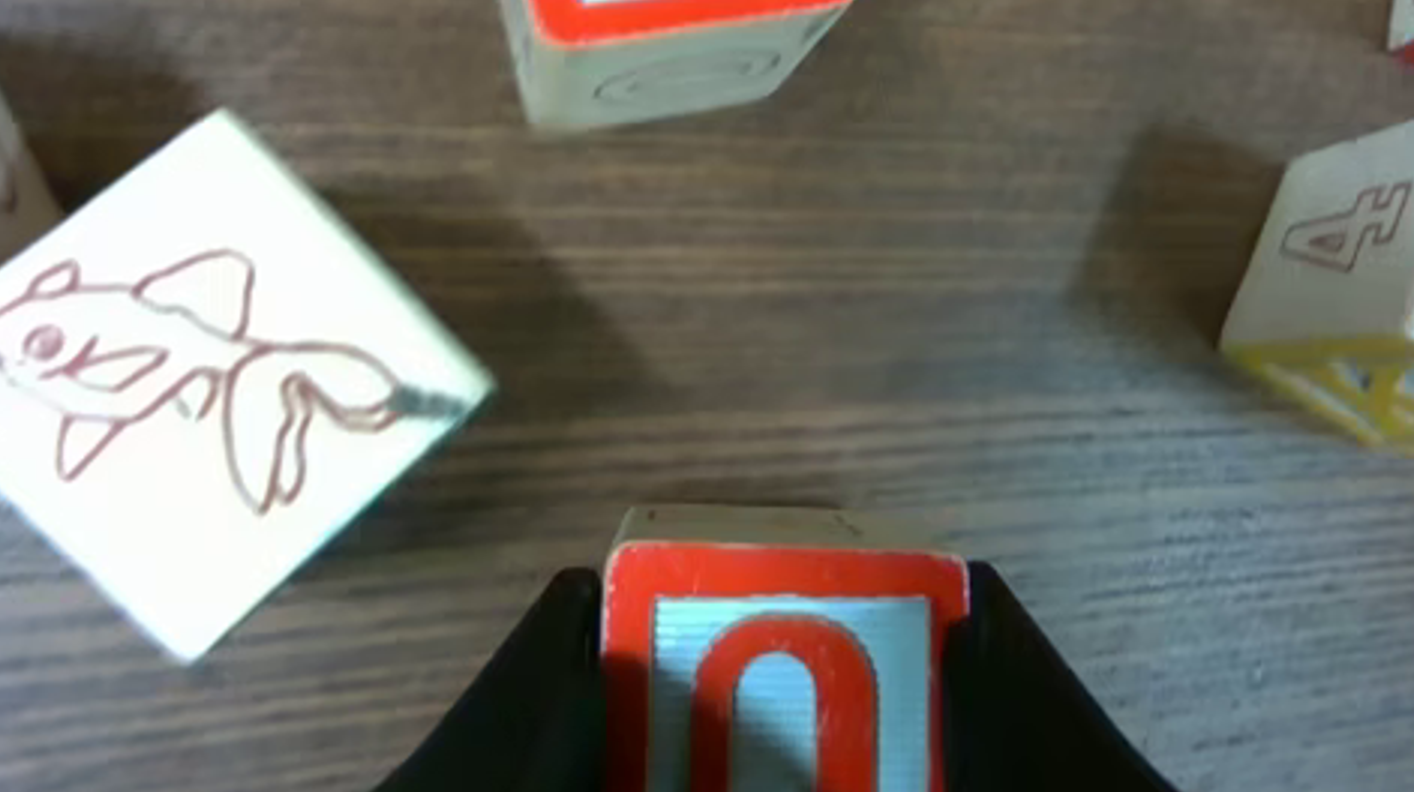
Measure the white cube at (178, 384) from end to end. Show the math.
True size ≈ 2.9 cm
Endpoints: (32, 522), (346, 229)
Apparent size = sqrt((346 - 32)^2 + (522 - 229)^2) = 429 px
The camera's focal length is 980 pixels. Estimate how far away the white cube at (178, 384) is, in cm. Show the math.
Distance from the camera = focal length * true size / apparent size = 980 * 2.9 / 429 = 6.6 cm
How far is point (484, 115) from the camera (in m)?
0.106
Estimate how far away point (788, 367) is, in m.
0.112
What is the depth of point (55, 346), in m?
0.067
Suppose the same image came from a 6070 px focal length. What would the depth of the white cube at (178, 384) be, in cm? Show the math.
Distance from the camera = focal length * true size / apparent size = 6070 * 2.9 / 429 = 41.0 cm
